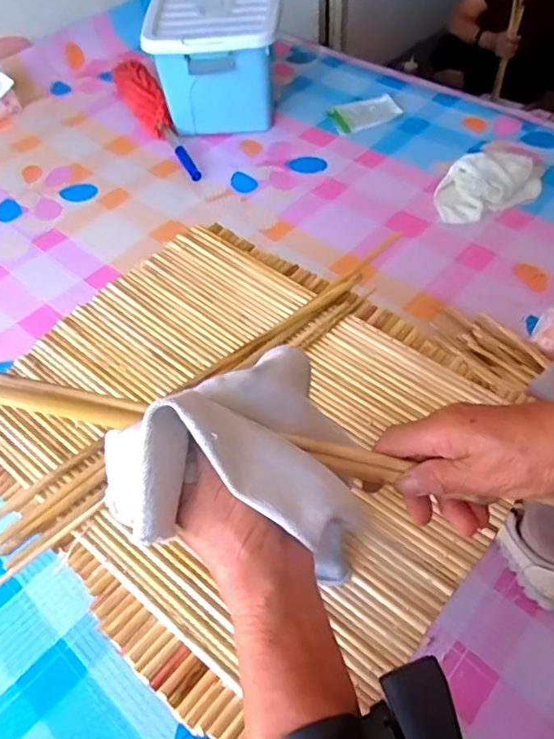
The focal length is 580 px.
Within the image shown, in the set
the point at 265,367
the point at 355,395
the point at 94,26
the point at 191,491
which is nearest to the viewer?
the point at 191,491

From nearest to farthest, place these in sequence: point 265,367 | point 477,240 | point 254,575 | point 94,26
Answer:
point 254,575
point 265,367
point 477,240
point 94,26

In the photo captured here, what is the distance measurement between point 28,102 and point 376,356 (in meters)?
1.274

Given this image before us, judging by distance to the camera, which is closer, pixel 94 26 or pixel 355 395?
pixel 355 395

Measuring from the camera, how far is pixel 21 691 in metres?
0.680

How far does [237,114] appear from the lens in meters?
1.331

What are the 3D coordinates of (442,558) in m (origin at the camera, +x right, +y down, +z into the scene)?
(0.141, 0.161, 0.493)

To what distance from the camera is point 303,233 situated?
47.26 inches

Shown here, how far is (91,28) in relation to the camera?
1628 millimetres

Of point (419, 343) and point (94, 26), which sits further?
point (94, 26)

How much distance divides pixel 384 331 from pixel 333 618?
0.323 metres

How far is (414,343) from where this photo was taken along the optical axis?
2.138 ft

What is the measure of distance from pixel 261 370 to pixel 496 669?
533mm

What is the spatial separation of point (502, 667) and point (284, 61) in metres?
1.442

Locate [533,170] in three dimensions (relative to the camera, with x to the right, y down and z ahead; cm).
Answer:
(51.3, -39.8, 116.5)

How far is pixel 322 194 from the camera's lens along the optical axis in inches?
48.33

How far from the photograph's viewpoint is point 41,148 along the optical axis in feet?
4.448

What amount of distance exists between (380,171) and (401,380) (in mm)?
771

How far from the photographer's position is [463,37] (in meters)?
2.041

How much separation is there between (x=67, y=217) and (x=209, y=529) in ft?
3.405

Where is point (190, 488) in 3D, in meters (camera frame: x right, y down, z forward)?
(-0.049, 0.067, 0.325)

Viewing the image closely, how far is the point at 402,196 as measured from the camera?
3.902ft

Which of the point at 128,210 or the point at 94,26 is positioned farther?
the point at 94,26
